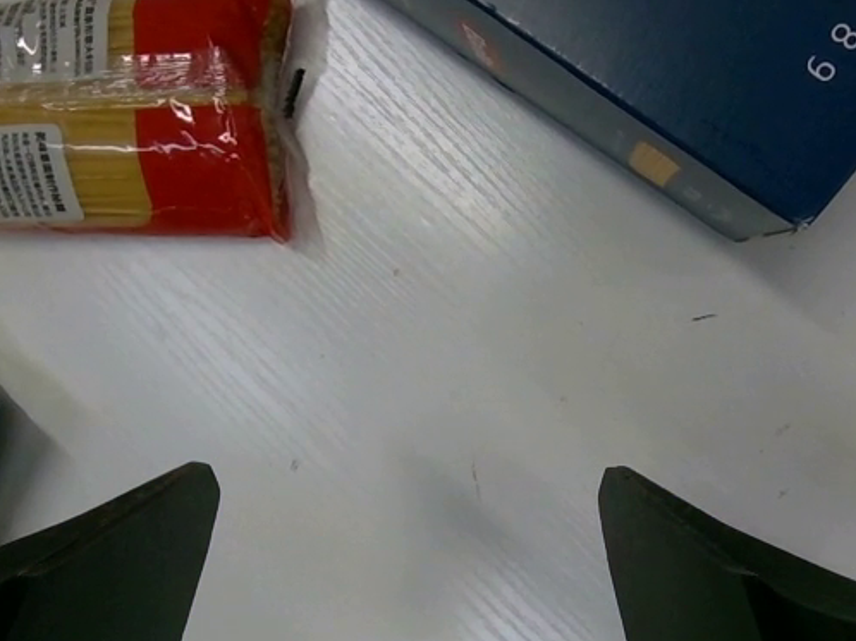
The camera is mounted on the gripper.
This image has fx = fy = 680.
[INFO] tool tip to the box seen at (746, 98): 4 in
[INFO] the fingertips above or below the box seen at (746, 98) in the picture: below
